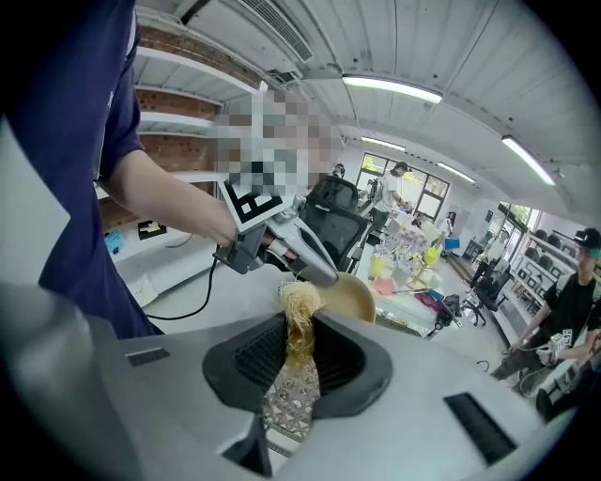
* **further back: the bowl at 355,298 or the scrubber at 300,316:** the bowl
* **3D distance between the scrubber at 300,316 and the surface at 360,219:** 74.2 centimetres
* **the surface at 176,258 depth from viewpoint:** 115.0 centimetres
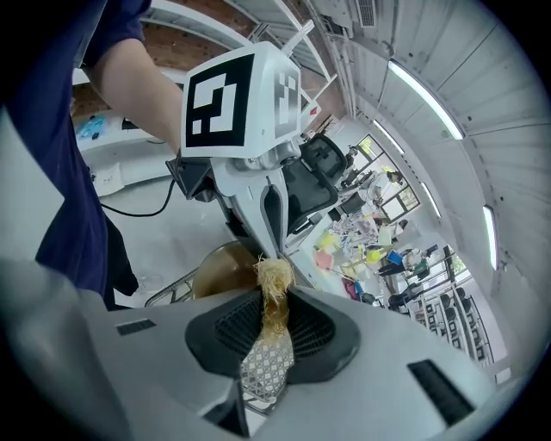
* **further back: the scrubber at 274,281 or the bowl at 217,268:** the bowl
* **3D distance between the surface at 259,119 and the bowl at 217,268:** 16.5 centimetres
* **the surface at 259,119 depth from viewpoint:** 6.3 centimetres
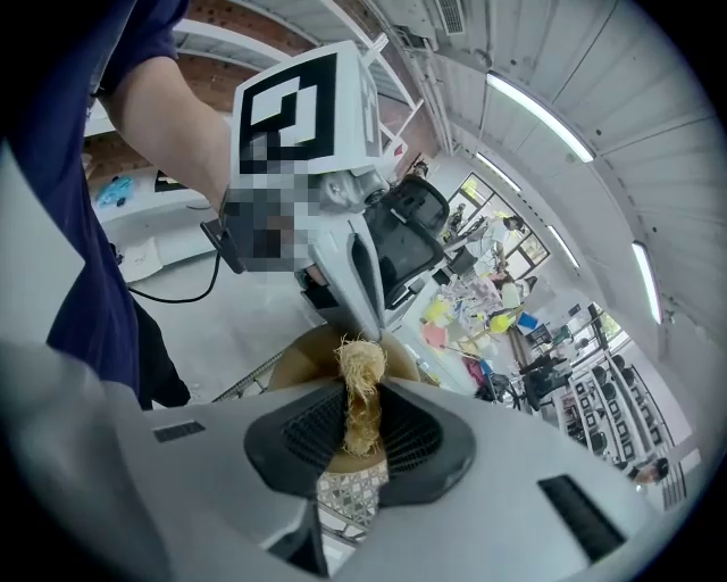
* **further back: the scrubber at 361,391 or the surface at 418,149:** the surface at 418,149
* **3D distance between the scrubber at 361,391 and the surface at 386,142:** 226.1 centimetres
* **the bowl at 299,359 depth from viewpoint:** 13.7 centimetres
